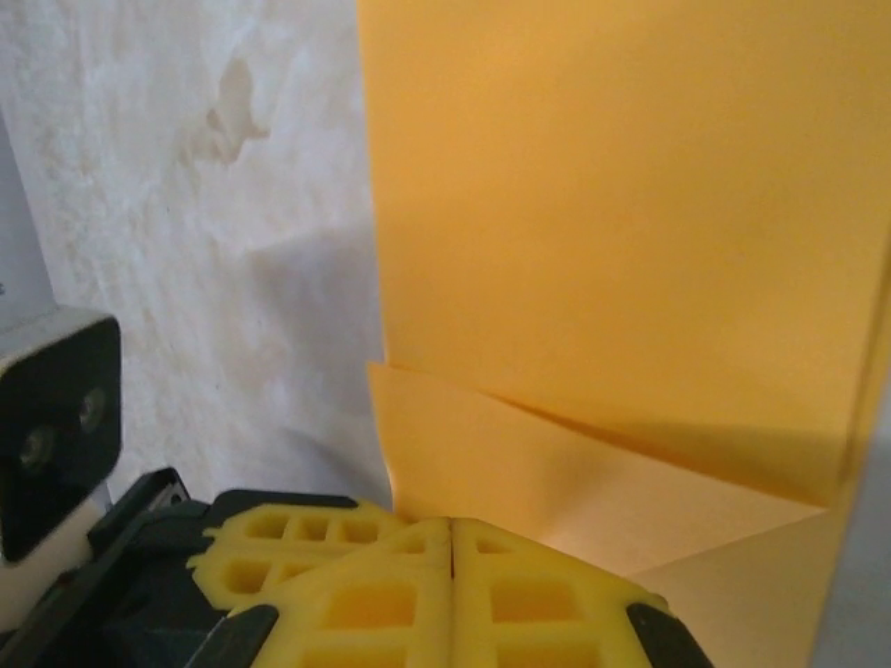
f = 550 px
What is the lateral distance, with direction, from the gripper tips to the paper at column 632, row 195? Measure in cm. No need to be exact.
Answer:
right 3
